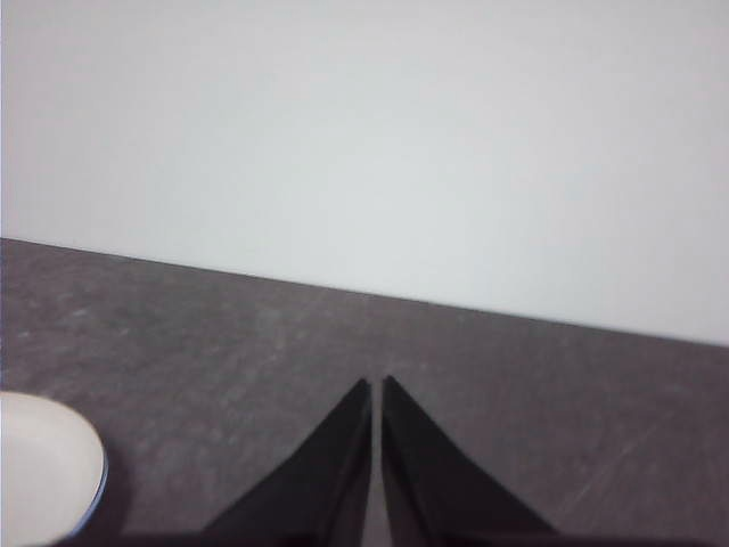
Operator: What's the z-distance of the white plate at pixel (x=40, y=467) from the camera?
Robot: 375 millimeters.
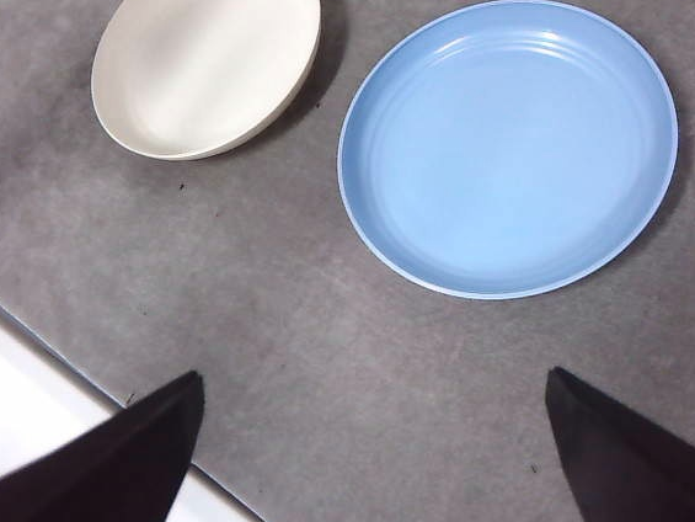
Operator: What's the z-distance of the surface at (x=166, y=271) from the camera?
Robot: 414 millimeters.
